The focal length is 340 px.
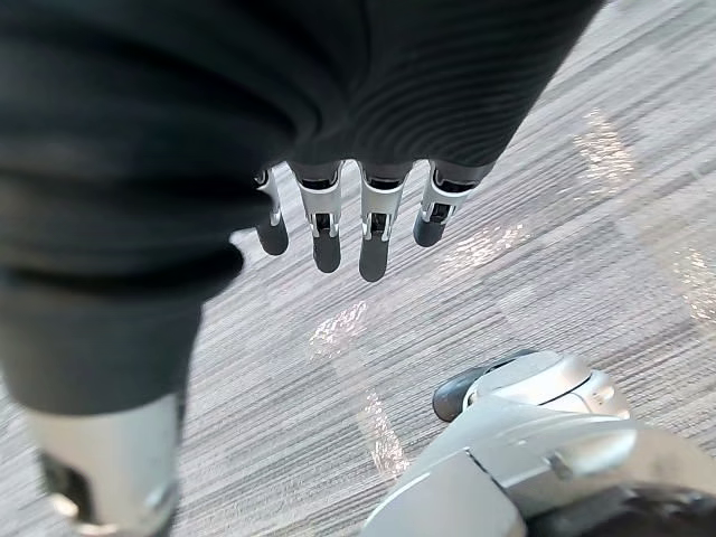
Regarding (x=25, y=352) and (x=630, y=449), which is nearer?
(x=25, y=352)

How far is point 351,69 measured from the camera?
1.96 inches

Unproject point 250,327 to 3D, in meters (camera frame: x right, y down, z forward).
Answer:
(-0.199, 0.092, 0.678)

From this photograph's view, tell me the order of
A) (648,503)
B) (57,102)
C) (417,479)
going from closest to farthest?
(57,102) → (648,503) → (417,479)

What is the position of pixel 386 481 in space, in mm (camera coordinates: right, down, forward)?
(61, 322, 541)

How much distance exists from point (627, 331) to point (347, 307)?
407 mm

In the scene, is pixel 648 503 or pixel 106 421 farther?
pixel 648 503

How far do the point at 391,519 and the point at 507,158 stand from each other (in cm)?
53.6

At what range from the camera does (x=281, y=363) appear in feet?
2.102

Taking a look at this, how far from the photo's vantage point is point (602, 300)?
0.463 m

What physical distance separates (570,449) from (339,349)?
47.5cm

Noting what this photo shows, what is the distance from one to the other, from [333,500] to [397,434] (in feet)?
0.540

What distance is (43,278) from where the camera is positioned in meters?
0.061

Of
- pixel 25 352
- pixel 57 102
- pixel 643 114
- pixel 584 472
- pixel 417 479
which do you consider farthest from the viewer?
pixel 643 114

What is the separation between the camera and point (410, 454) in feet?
1.746

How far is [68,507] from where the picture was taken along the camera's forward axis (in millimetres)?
86

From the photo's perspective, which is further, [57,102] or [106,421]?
[106,421]

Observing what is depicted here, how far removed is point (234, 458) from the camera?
0.656m

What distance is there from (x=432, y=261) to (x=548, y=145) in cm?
24.6

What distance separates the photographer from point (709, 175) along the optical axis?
44.1 centimetres

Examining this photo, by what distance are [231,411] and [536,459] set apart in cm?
64.2

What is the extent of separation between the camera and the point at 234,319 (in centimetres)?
69.4

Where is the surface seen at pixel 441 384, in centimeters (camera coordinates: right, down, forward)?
(14.5, 16.1, 52.7)
